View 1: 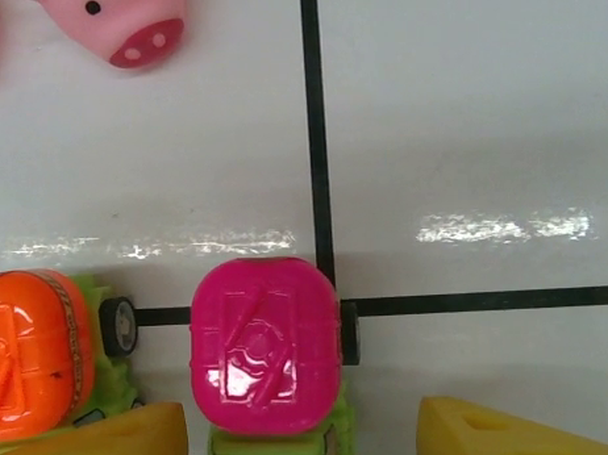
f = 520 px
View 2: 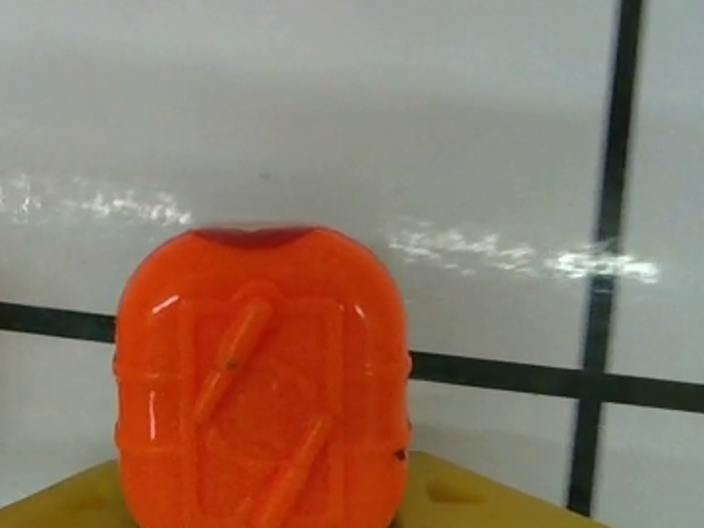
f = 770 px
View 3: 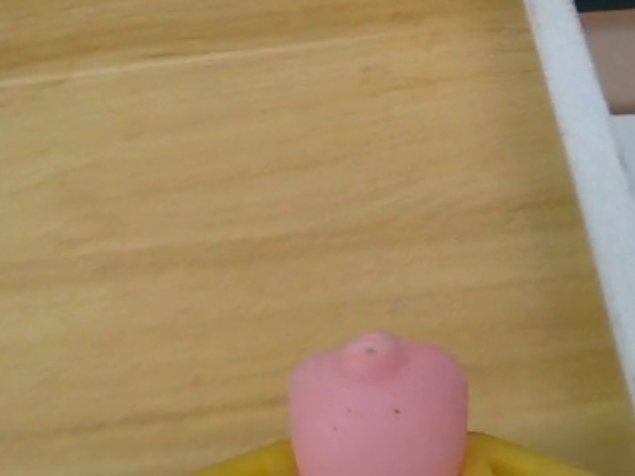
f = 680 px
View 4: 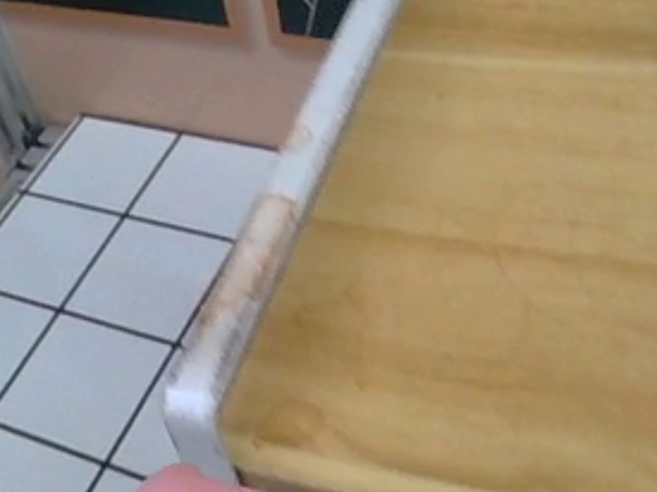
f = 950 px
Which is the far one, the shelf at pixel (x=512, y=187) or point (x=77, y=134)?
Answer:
point (x=77, y=134)
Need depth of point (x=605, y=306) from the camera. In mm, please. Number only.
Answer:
219
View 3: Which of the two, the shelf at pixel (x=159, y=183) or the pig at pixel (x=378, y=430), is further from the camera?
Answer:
shelf
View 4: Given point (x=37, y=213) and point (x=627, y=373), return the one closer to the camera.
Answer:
point (x=627, y=373)
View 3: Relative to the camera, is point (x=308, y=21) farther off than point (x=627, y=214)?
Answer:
Yep.
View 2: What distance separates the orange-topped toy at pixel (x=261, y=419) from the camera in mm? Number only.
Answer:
66
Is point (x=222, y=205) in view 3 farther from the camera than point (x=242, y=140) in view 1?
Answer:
Yep.
